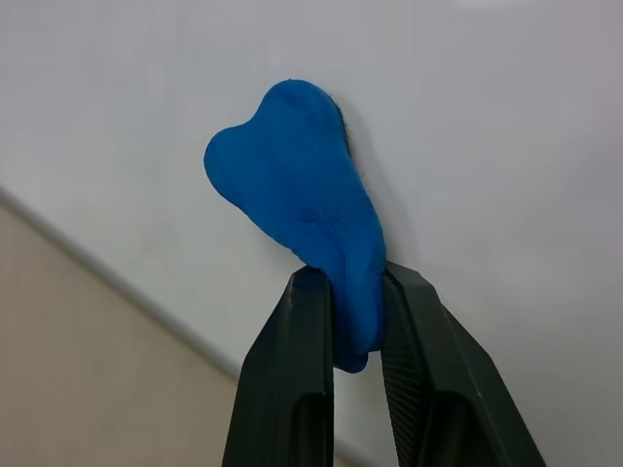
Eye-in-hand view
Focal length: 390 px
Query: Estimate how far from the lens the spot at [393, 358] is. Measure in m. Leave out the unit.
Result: 0.078
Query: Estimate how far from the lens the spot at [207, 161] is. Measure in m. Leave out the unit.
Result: 0.105
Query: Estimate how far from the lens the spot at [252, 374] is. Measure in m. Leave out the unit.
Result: 0.065
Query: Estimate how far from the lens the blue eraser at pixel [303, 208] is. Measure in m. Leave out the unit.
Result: 0.098
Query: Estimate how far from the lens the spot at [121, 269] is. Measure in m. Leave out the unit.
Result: 0.150
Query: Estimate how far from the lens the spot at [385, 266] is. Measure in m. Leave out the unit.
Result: 0.088
